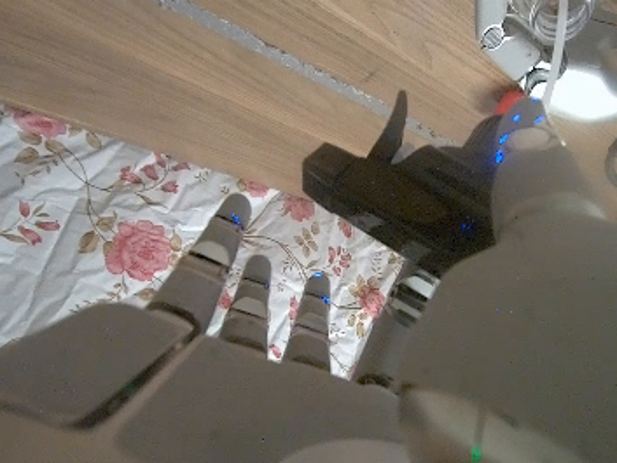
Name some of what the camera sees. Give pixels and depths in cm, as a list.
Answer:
- sprayer (406, 184): 13.4 cm

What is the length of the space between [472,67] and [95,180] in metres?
0.488

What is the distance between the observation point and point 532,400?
0.045 m

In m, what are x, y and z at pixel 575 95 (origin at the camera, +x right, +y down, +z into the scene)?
(0.187, -0.088, 0.260)

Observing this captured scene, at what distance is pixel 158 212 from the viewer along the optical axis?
58.5cm

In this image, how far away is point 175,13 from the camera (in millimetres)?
397

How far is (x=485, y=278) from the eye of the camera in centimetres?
6.0

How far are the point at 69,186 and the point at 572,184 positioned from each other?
0.585 meters

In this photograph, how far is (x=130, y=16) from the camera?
405 millimetres

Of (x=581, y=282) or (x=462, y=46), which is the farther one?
(x=462, y=46)

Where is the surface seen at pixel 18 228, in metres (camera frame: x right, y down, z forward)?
(-0.333, 0.000, 0.504)

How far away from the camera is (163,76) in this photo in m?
0.469

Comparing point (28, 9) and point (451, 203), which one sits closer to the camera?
point (451, 203)

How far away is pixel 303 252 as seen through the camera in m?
0.675

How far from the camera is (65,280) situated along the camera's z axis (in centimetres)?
50.7

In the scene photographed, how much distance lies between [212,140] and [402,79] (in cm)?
27.2

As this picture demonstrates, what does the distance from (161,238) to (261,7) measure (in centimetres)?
32.0

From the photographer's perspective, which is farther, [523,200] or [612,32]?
[612,32]
